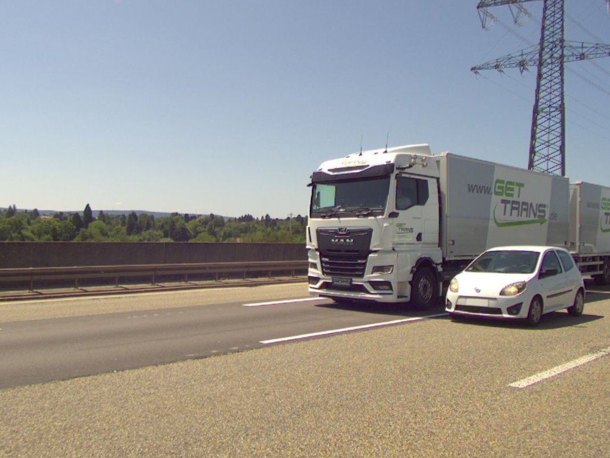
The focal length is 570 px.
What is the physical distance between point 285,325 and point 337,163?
5009 millimetres

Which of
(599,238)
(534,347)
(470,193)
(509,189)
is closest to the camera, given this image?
(534,347)

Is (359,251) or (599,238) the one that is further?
(599,238)

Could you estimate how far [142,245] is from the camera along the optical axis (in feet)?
59.8

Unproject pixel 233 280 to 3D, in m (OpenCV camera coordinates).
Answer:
(-2.52, 1.73, 19.84)

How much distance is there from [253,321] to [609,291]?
44.5ft

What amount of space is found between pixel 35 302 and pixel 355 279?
25.5ft

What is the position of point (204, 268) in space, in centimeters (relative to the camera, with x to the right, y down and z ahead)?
(-335, 128, 1868)

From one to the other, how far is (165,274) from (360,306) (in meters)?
8.05

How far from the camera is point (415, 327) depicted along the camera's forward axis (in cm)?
1072

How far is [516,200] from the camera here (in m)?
17.0

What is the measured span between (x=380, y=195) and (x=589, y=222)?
9896 millimetres

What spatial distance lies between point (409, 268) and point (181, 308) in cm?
513

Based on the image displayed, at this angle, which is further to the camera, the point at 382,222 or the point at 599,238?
the point at 599,238

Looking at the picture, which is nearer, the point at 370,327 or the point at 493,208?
the point at 370,327

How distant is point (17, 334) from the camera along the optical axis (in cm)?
874

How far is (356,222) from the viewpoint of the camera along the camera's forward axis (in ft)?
43.3

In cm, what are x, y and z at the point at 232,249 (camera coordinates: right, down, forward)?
(-274, 73, 2126)

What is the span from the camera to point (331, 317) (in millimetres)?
11664

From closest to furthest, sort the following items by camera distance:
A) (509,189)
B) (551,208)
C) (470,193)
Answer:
(470,193) → (509,189) → (551,208)

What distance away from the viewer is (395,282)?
12747mm

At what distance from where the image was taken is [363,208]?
13.1 m

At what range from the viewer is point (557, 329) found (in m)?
10.7
